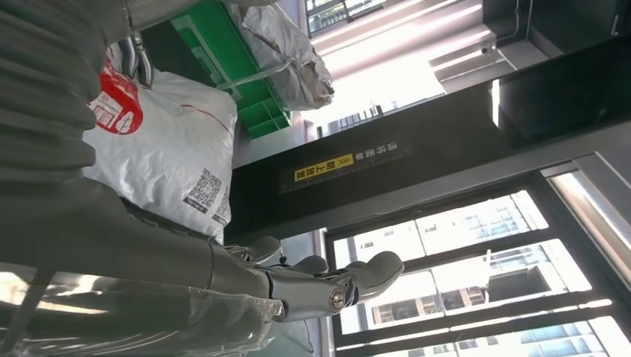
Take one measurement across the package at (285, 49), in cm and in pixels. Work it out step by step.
Physical size ~ 10.2 cm
Edge pixels: (259, 66), (307, 36)
Size in pixels = sqrt((307 - 259)**2 + (66 - 36)**2) = 57 px
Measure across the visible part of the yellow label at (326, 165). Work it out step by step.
Physical size ~ 9.1 cm
Edge pixels: (294, 176), (353, 158)
Size in pixels = sqrt((353 - 294)**2 + (176 - 158)**2) = 62 px
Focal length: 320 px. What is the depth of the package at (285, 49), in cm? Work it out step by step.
Distance from the camera = focal length * physical size / size in pixels = 320 * 10.2 / 57 = 57.3 cm
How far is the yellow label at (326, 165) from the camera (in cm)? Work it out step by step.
Distance from the camera = focal length * physical size / size in pixels = 320 * 9.1 / 62 = 47.0 cm
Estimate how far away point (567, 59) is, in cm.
41.7
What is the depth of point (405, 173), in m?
0.41
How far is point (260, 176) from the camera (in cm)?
51.3
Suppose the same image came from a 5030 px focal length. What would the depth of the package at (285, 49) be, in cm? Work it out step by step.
Distance from the camera = focal length * physical size / size in pixels = 5030 * 10.2 / 57 = 900.1 cm
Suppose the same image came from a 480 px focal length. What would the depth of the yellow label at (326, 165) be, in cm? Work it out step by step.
Distance from the camera = focal length * physical size / size in pixels = 480 * 9.1 / 62 = 70.5 cm
